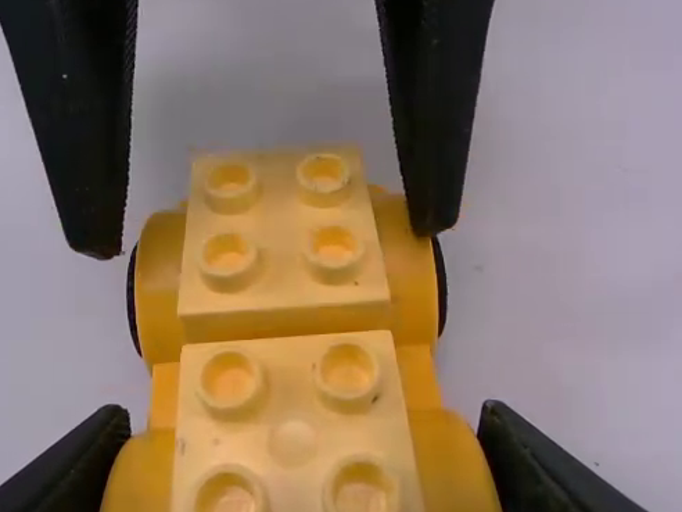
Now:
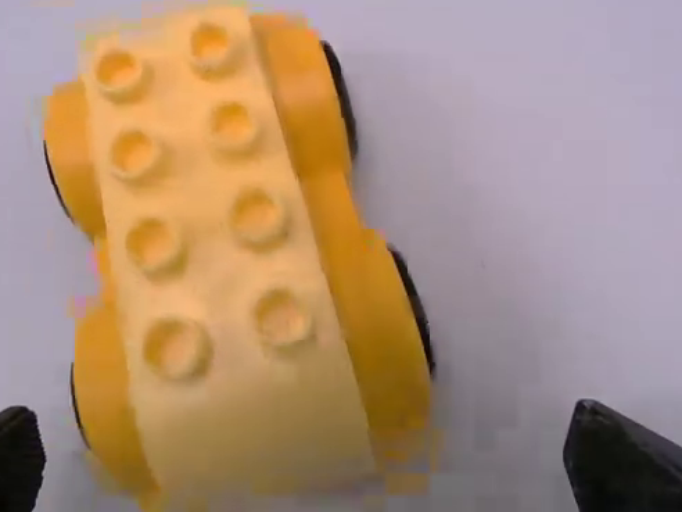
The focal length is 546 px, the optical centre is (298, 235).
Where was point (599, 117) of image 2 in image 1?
out of view
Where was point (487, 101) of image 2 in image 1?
[597, 298]
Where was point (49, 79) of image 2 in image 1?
[159, 201]
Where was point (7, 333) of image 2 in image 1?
hidden
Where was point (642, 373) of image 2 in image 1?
out of view
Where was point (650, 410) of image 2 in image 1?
out of view
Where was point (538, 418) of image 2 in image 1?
out of view
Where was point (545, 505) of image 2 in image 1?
out of view
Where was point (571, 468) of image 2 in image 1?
on the gripper
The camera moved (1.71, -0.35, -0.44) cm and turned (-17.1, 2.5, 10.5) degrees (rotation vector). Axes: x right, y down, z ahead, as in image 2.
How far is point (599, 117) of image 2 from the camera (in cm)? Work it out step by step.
Match in image 1: out of view, so can't triangulate
Estimated depth ≈ 12.7 cm
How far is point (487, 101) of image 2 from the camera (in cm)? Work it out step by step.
Match in image 1: (597, 298)
Lens distortion: small
Without the rotation = (597, 298) rotated by (17.1, -2.5, -10.5) degrees = (565, 81)
Parallax in x = 565 − 487 = 78 px
Pixels from centre = 565 − 298 = 267 px
Depth = (focal length × move right − pixels from centre × move ahead) ÷ parallax = (546 × 1.71 − 267 × (-0.44)) ÷ 78 = (933.66 − (-117.48)) ÷ 78 = 1051.14 ÷ 78 = 13.5 cm
